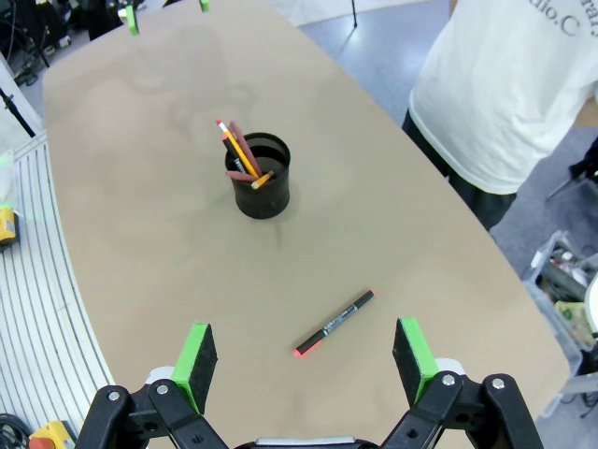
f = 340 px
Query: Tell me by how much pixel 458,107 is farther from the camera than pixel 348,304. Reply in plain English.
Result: Around 132 mm deeper.
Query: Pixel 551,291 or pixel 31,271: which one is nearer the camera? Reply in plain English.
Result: Pixel 31,271, by the look of it.
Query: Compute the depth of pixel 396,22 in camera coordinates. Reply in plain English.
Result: Its depth is about 2269 mm.
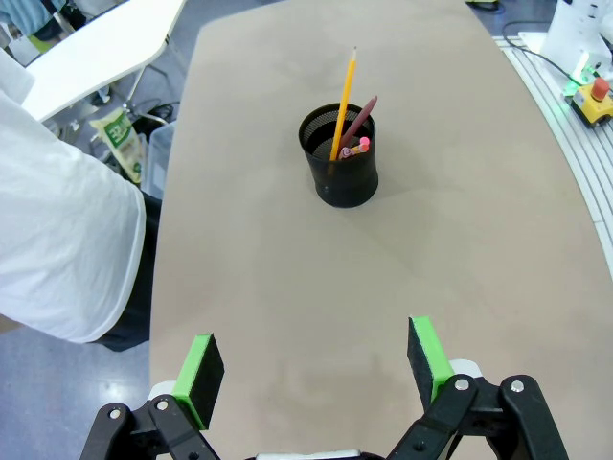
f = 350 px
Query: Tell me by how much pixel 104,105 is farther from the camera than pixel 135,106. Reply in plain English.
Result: Around 349 mm deeper.
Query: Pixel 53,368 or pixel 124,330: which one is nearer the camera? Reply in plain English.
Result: Pixel 124,330, by the look of it.
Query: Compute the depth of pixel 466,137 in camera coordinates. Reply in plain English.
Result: Its depth is about 434 mm.
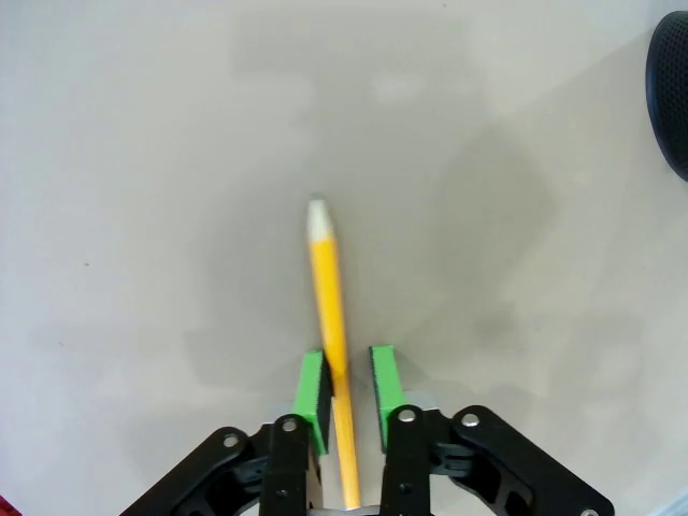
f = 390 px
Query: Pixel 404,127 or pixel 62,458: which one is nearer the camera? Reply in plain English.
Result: Pixel 404,127, by the look of it.
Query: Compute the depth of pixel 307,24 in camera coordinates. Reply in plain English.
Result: Its depth is about 112 mm.
